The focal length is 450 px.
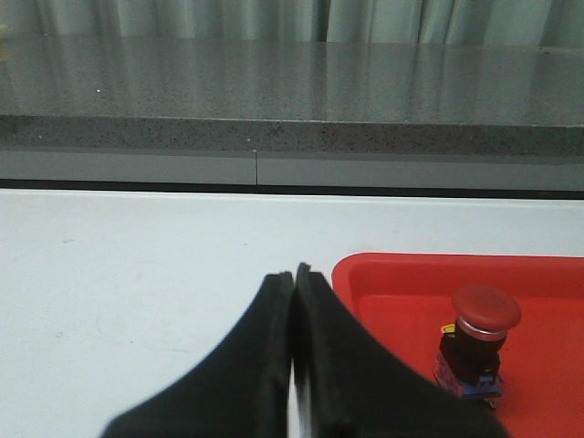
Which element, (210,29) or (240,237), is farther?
(210,29)

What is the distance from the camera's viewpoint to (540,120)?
1.732 feet

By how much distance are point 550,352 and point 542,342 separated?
1.0 cm

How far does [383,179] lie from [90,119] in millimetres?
360

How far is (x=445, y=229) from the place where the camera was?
49.6 centimetres

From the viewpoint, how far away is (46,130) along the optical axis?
0.534 metres

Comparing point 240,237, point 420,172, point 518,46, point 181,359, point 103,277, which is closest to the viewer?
point 181,359

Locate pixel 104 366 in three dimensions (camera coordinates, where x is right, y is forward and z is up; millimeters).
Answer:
(-134, 321, -119)

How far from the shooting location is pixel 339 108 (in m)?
0.572

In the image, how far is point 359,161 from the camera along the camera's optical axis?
1.829ft

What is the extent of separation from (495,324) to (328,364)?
0.703 feet

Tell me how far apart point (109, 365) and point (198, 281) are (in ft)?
0.351

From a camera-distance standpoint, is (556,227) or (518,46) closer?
(556,227)

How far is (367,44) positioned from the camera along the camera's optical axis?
1.041m

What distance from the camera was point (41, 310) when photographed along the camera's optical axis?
0.371 m

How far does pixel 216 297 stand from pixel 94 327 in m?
0.098

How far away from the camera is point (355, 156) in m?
0.547

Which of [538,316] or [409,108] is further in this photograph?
[409,108]

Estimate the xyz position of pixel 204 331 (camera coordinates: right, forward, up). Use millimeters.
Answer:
(-69, 353, -105)

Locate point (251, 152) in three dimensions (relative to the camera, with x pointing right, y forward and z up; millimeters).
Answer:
(-51, 550, 57)

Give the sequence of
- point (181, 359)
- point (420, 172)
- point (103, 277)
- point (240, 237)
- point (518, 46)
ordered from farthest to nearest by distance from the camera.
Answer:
1. point (518, 46)
2. point (420, 172)
3. point (240, 237)
4. point (103, 277)
5. point (181, 359)

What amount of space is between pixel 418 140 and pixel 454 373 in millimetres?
309

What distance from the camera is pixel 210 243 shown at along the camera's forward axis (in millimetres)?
467
